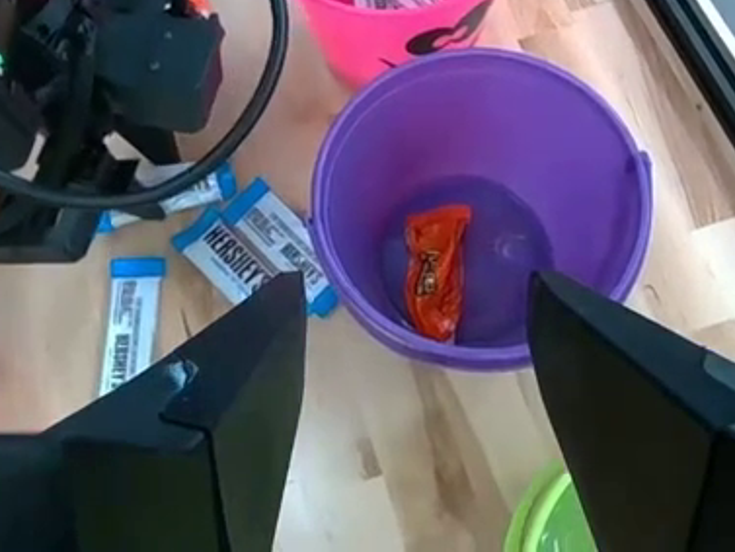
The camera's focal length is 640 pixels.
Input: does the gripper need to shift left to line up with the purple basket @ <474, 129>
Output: Nope.
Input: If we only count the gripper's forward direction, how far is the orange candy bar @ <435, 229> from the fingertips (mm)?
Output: 243
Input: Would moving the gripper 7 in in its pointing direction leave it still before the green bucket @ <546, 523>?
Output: Nope.
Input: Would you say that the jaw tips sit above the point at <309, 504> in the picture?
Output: Yep.
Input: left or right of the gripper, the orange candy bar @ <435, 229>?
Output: right
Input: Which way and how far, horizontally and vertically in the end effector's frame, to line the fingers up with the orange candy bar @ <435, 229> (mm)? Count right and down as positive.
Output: 26, 90
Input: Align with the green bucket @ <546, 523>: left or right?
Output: right
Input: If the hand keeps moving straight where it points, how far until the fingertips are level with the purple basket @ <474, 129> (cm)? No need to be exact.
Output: 25
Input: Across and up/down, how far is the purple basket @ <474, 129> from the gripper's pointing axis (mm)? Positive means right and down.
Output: 46, 32
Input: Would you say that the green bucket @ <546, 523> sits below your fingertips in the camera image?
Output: Yep.
